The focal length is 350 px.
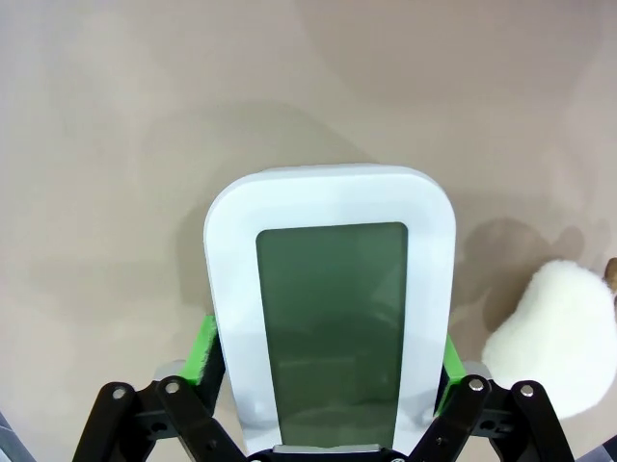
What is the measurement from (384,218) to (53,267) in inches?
6.22

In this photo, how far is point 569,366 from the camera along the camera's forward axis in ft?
0.365

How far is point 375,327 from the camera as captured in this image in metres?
0.097

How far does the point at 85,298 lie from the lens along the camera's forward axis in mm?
146

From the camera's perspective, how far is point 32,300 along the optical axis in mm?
147

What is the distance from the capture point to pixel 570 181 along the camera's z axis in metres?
0.131

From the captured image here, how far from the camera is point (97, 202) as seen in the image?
134 mm

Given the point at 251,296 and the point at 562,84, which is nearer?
the point at 251,296

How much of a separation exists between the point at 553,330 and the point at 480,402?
0.056m

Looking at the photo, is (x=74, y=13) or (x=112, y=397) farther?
(x=74, y=13)

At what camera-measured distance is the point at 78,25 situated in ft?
0.369

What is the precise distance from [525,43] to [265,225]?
137 millimetres

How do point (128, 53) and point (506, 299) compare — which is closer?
point (128, 53)

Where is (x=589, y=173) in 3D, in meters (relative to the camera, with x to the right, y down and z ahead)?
(0.137, -0.032, 0.130)

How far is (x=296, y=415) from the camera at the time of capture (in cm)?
10.7

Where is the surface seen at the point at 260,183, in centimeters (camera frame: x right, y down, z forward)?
(-1.2, -1.4, 8.6)

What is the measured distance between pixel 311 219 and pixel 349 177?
0.014 m
